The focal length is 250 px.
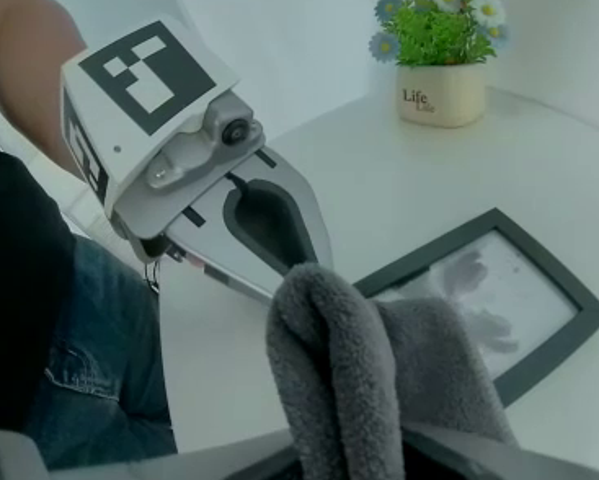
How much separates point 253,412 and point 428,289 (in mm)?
144

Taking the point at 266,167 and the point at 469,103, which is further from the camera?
the point at 469,103

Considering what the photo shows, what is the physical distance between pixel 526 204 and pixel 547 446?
7.35 inches

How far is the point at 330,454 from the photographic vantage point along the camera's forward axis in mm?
54

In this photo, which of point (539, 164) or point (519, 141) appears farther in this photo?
point (519, 141)

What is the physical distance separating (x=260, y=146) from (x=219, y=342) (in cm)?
15.2

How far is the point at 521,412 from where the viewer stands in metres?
0.07

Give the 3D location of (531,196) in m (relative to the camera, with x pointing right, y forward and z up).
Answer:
(0.197, 0.160, 0.050)

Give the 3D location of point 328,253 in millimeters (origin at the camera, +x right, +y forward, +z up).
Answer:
(20, 175, -9)

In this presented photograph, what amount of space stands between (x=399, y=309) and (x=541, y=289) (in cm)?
9.7

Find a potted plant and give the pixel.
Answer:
(438, 57)

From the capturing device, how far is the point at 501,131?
0.782ft

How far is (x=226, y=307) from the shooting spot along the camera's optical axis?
0.22 m

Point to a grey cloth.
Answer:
(341, 423)

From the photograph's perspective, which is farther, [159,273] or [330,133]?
[330,133]

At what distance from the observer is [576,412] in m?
0.06

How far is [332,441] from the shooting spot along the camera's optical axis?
5.7 centimetres

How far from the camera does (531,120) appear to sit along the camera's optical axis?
23.7 cm

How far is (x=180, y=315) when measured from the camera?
9.48 inches
